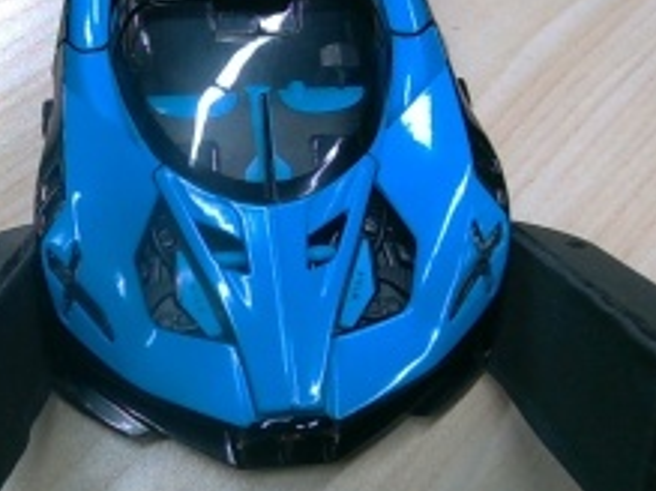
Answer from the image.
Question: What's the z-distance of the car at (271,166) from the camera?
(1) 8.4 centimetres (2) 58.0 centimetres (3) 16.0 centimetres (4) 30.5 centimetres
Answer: 1

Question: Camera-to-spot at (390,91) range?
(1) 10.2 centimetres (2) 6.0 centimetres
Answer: 1

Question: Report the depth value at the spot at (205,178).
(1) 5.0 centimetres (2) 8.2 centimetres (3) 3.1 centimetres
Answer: 2

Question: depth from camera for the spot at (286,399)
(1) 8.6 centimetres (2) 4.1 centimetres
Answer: 1

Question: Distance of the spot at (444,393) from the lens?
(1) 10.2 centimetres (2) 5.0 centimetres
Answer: 1

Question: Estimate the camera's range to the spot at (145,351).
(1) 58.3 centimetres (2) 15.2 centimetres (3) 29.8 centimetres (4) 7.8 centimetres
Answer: 4

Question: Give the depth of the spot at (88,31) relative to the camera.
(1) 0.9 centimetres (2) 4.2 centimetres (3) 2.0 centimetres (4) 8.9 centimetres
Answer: 4

